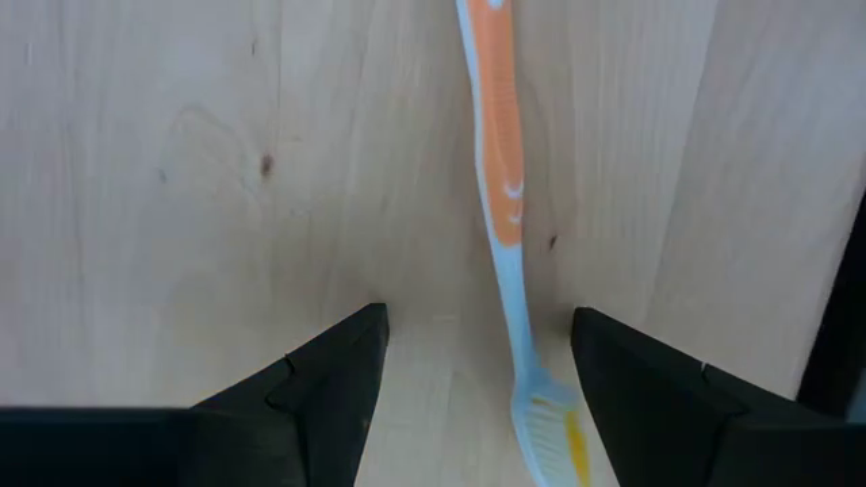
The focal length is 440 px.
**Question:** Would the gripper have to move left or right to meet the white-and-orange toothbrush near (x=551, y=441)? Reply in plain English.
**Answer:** The white-and-orange toothbrush near (x=551, y=441) lies to the gripper's right.

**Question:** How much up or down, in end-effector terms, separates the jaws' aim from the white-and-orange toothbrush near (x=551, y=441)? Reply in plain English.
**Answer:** In the wrist view, the vertical jog that puts the tool tip in line with the white-and-orange toothbrush near (x=551, y=441) is 3.6 cm down.

